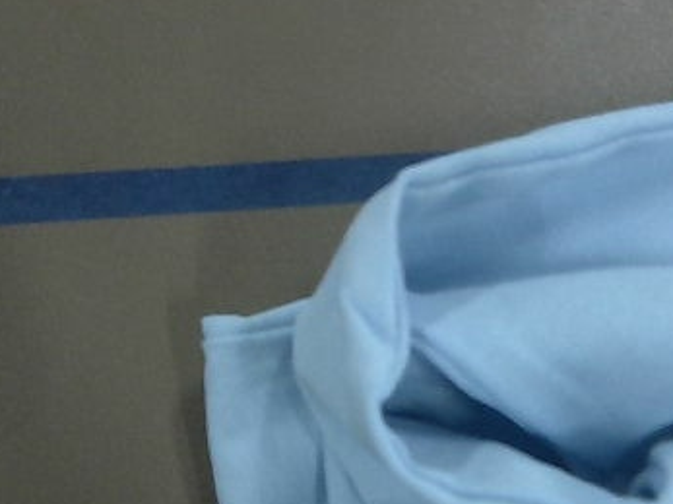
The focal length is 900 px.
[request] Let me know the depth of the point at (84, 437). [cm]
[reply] 18.3 cm.
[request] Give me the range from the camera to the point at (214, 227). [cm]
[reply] 19.2 cm.
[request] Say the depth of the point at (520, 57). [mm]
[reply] 197 mm.
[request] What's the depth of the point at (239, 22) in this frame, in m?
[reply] 0.201 m.
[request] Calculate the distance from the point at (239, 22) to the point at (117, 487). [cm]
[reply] 10.2 cm.
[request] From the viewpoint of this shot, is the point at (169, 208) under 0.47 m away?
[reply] Yes.
